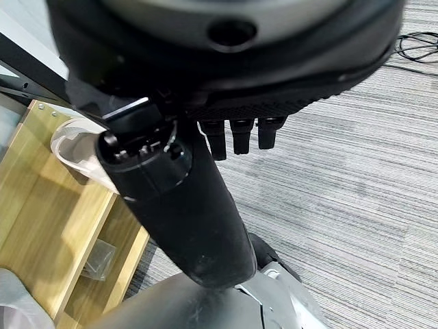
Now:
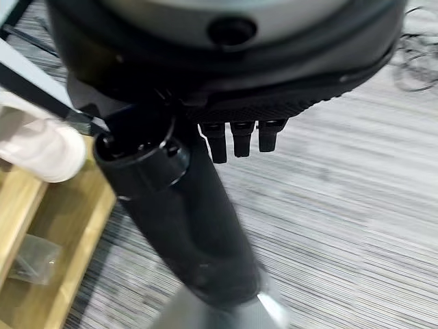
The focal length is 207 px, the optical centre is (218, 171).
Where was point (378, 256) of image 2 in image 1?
[416, 272]
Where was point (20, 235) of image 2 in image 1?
[93, 238]
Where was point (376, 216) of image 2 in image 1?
[415, 233]
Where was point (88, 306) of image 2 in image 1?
hidden
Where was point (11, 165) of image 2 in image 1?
[88, 179]
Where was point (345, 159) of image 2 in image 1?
[382, 174]
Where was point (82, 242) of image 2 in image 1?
[135, 244]
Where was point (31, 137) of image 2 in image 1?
hidden
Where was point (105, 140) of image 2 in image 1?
on the gripper
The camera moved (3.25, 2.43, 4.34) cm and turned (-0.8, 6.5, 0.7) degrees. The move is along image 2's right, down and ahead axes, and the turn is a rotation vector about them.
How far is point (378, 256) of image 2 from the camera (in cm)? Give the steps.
Same point in image 1: (416, 272)
Lens distortion: small
With the camera's turn undone = (416, 272) rotated by (0.8, -6.5, -0.7) degrees = (375, 257)
Disparity in x = 375 - 378 = -3 px, too small to triangulate
Estimated depth ≈ 44.7 cm
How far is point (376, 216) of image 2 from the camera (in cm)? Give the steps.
Same point in image 1: (415, 233)
Lens distortion: small
With the camera's turn undone = (415, 233) rotated by (0.8, -6.5, -0.7) degrees = (374, 222)
Disparity in y = 222 - 216 = 6 px, too small to triangulate
Estimated depth ≈ 46.8 cm
